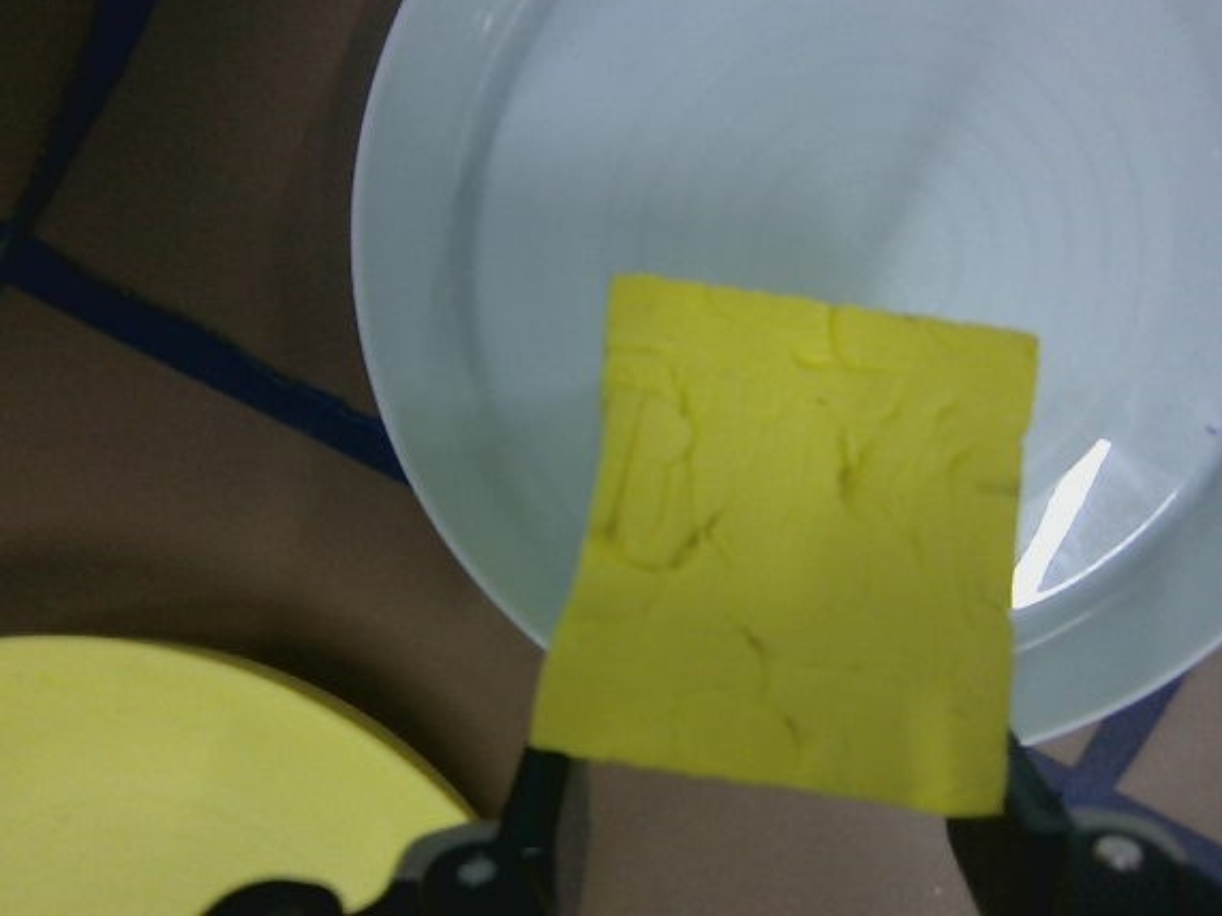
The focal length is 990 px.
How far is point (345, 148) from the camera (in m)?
0.186
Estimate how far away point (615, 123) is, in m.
0.182
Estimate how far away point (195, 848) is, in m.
0.200
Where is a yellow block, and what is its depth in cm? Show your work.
Pixel: (786, 617)
Edge pixels: (764, 781), (837, 307)
Size in the image = √((837 − 764)² + (781 − 307)²) = 480 px
Actual size ≈ 5.6 cm
Depth = focal length × actual size ÷ size in the image = 990 × 5.6 ÷ 480 = 11.6 cm
